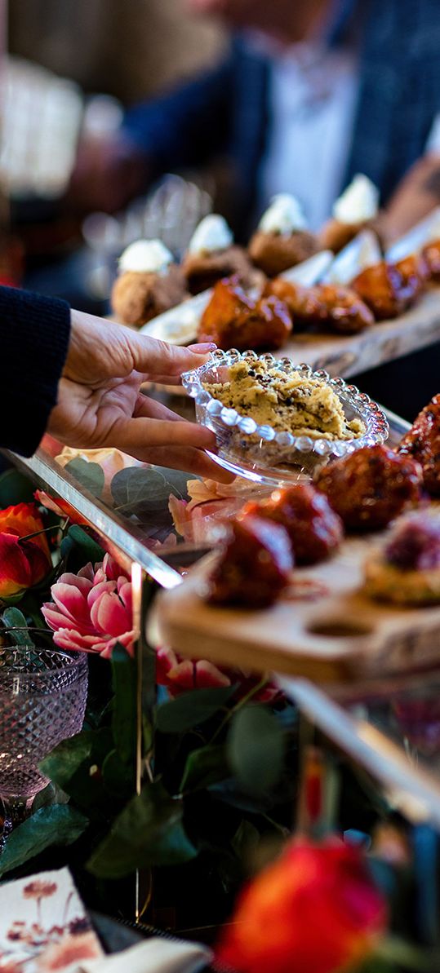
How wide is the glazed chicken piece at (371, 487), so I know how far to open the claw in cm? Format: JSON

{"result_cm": 4.7}

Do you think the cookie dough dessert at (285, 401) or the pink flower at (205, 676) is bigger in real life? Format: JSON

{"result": "cookie dough dessert"}

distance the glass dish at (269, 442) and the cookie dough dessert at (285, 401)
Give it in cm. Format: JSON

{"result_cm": 4.2}

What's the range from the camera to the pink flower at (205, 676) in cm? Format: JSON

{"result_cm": 95.0}

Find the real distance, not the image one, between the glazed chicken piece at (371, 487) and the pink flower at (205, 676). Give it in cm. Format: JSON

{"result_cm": 14.9}

